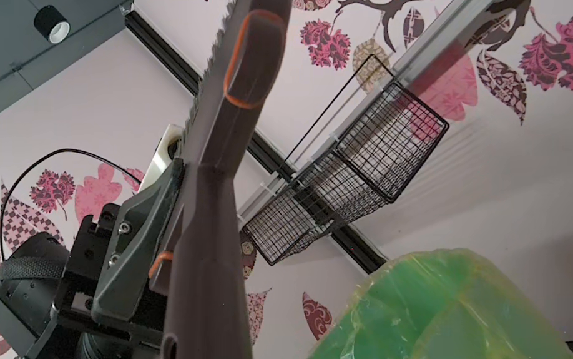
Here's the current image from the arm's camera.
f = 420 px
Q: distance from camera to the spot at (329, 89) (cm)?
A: I'd estimate 72.9cm.
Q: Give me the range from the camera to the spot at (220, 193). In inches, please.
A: Roughly 5.9in.
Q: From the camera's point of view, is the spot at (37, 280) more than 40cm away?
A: No.
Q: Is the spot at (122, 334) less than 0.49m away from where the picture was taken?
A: Yes.
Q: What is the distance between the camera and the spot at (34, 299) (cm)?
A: About 28.0cm.
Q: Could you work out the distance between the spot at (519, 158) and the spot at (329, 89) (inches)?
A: 10.5in
